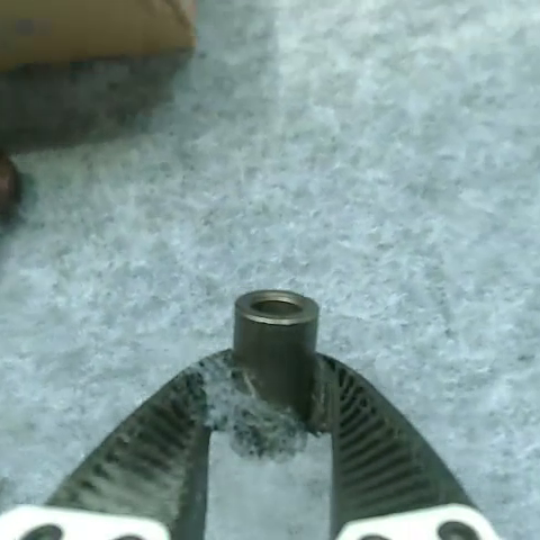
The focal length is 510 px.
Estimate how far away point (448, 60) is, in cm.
13.7
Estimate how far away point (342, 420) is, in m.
0.103
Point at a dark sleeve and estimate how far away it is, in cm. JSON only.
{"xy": [275, 338], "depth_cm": 10.2}
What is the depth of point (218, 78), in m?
0.141
